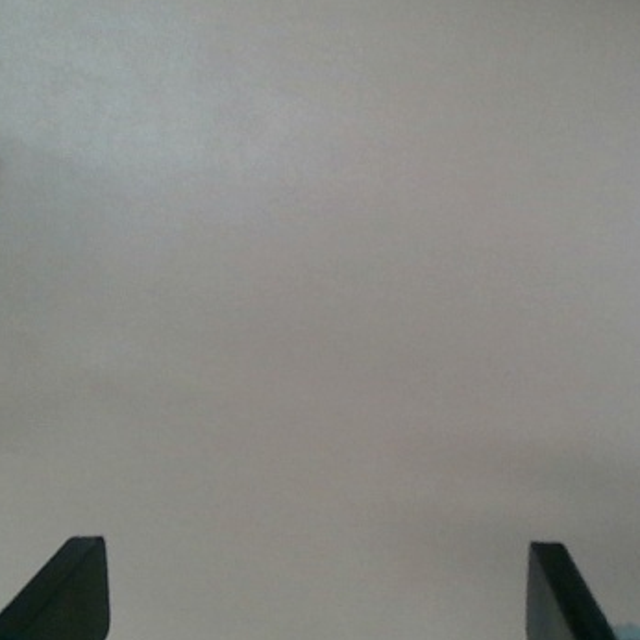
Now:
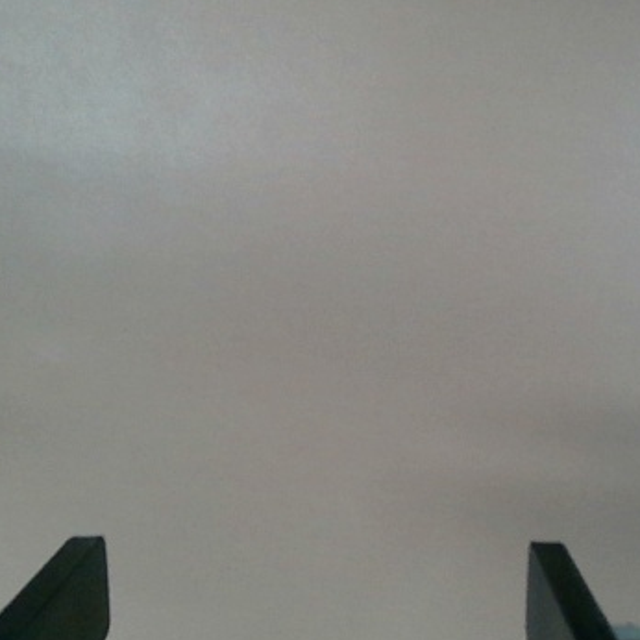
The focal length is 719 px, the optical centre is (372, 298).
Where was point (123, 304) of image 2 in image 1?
[176, 316]
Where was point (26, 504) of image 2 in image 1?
[62, 509]
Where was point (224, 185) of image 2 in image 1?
[287, 207]
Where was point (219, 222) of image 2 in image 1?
[278, 243]
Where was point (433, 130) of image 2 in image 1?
[495, 167]
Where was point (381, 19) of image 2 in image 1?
[453, 57]
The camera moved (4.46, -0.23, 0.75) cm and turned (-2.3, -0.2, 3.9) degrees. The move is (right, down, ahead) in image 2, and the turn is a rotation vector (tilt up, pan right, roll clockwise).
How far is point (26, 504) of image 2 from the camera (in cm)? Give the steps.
Match in image 1: (62, 509)
Lens distortion: small
Without the rotation = (62, 509) rotated by (2.3, 0.2, -3.9) degrees = (82, 498)
Parallax in x = 82 - 26 = 56 px
Pixels from centre = 82 - 372 = -290 px
Depth = (focal length * move right - pixels from centre * move ahead) / parallax = (719 * 4.46 - (-290) * 0.75) / 56 = (3206.74 - (-217.5)) / 56 = 3424.24 / 56 = 61.1 cm
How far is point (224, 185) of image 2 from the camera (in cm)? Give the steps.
Match in image 1: (287, 207)
Lens distortion: small
Without the rotation = (287, 207) rotated by (2.3, 0.2, -3.9) degrees = (282, 184)
Parallax in x = 282 - 224 = 58 px
Pixels from centre = 282 - 372 = -90 px
Depth = (focal length * move right - pixels from centre * move ahead) / parallax = (719 * 4.46 - (-90) * 0.75) / 58 = (3206.74 - (-67.5)) / 58 = 3274.24 / 58 = 56.5 cm
